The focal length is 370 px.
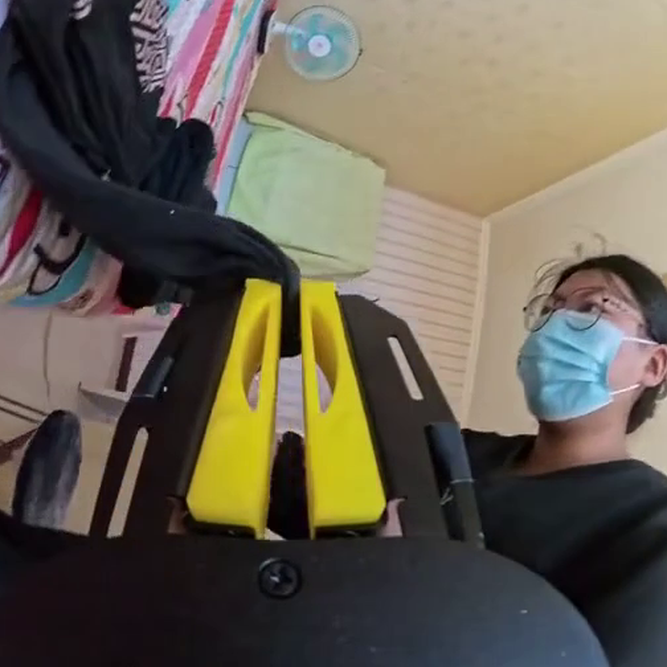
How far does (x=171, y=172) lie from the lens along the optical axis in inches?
20.49

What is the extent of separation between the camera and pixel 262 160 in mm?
2137

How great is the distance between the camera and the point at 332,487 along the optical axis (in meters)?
0.07

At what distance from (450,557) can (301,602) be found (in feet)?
0.08

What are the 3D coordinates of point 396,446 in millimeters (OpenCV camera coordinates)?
(13, 24, 77)

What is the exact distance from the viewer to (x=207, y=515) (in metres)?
0.06

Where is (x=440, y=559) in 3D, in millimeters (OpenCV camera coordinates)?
(18, 37, 54)

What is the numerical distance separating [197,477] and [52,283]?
37.9 centimetres

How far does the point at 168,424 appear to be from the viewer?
0.07 meters

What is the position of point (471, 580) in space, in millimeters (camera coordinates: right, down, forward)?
(23, 40, 52)

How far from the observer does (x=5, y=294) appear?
26.0cm

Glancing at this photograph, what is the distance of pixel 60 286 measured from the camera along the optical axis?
1.113 ft

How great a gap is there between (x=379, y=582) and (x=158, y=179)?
596 millimetres

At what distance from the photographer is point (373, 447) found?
0.253 ft

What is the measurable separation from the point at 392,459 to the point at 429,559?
2.3 cm

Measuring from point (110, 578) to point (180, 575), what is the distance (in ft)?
0.04

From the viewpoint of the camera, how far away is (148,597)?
0.04 m

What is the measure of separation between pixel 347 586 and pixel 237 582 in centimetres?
1.6
